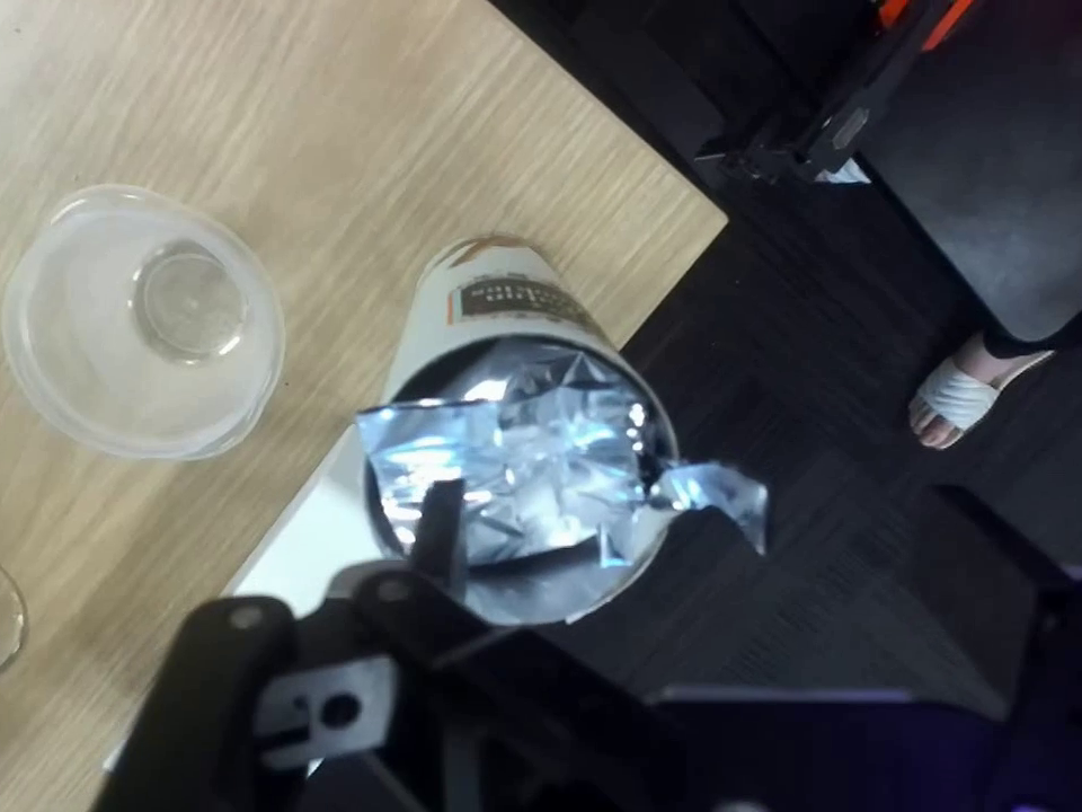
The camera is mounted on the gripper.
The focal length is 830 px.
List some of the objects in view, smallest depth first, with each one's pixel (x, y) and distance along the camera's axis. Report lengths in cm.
- silver foil wrapper: [571, 473]; 18.0 cm
- white paper sheet: [325, 530]; 33.2 cm
- clear plastic container: [135, 323]; 35.3 cm
- white sandal: [952, 395]; 116.6 cm

